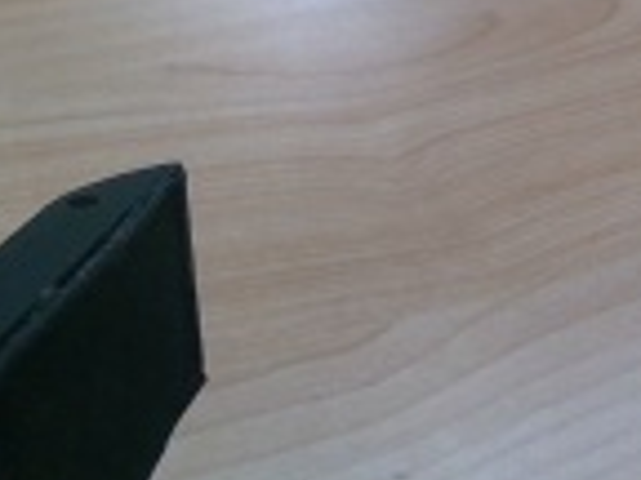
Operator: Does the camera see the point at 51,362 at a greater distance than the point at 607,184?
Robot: Nope
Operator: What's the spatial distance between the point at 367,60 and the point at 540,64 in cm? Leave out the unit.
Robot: 5.2
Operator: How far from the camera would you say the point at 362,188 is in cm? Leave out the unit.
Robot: 25.2
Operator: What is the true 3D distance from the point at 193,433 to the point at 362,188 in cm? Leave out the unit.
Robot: 7.5
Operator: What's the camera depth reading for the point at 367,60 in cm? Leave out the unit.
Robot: 27.9
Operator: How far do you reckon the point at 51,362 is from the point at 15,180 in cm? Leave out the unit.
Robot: 18.7
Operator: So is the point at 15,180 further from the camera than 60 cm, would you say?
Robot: Nope
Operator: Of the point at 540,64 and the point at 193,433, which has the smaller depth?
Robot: point at 193,433
